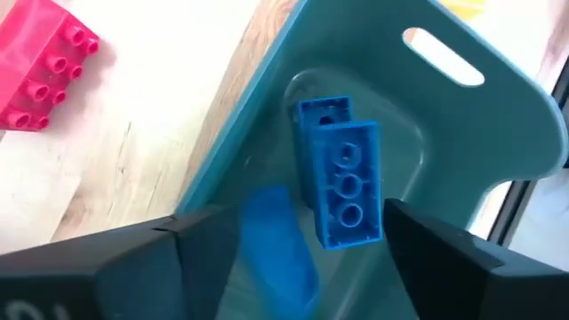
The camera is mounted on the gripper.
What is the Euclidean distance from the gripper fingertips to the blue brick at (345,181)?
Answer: 1.8 in
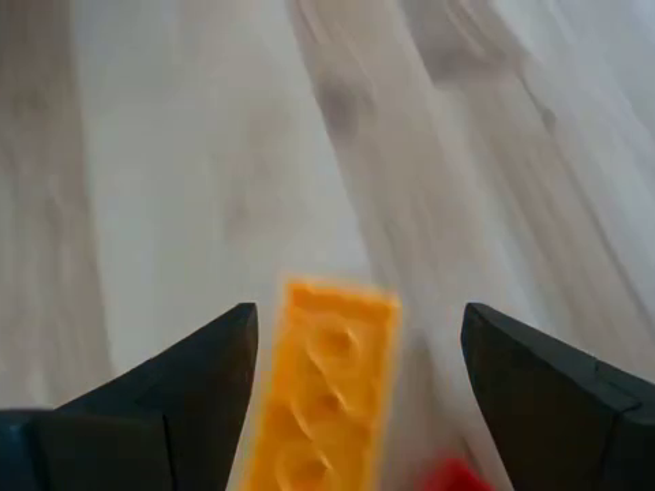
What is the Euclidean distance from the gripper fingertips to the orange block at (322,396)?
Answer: 0.8 in
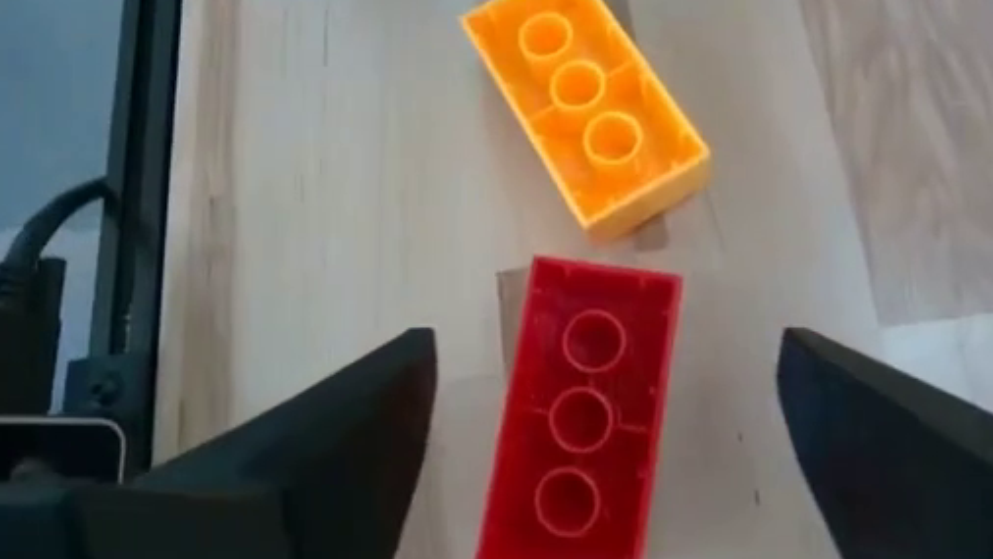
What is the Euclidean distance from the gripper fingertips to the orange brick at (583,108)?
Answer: 2.1 in
